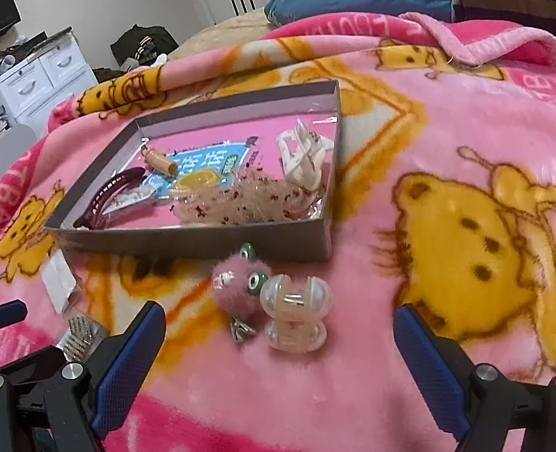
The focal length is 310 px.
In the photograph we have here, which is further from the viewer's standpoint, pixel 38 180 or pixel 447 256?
pixel 38 180

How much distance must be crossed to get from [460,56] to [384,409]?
18.10 inches

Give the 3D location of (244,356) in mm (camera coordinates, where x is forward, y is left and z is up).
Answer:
(176, 20, -79)

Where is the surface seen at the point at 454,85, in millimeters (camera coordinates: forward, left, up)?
(320, -225, 179)

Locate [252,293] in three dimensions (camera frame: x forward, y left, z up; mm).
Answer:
(177, 15, -39)

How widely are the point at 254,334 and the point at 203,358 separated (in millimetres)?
37

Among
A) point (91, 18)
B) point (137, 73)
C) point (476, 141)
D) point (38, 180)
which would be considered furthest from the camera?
point (91, 18)

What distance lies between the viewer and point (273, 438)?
0.137 m

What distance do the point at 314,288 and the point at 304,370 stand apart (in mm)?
50

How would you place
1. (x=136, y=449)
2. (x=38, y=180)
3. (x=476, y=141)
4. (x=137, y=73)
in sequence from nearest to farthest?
1. (x=136, y=449)
2. (x=476, y=141)
3. (x=38, y=180)
4. (x=137, y=73)

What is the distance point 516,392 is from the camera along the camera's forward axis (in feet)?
0.187

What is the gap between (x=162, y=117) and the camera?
41.1 cm

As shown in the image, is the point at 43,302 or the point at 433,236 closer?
the point at 433,236

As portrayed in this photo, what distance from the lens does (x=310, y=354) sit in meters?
0.166

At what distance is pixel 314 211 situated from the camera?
0.239 meters

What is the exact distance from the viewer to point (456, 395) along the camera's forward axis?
0.064 m

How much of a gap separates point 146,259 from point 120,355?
186mm

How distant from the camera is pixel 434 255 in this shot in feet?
0.610

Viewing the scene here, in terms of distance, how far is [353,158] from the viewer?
283mm

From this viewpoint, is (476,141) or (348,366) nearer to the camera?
(348,366)

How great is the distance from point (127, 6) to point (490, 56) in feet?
8.761

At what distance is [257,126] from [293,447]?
33.5 centimetres

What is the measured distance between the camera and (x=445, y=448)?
10.6 centimetres
